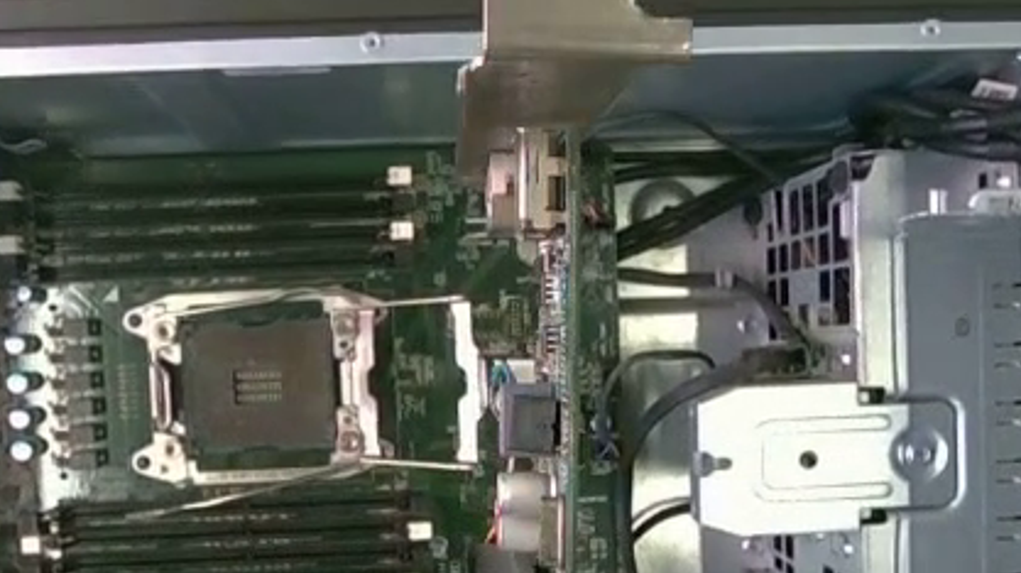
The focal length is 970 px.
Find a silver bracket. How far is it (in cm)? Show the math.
Location: (801, 456)
Opposite edges: (696, 459), (953, 459)
Size in the image = 953 − 696 = 257 px
Physical size ≈ 8.4 cm
Depth = focal length × physical size / size in the image = 970 × 8.4 / 257 = 31.7 cm
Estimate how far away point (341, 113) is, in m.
0.31
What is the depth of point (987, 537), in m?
0.31
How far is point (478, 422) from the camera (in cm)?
38.3
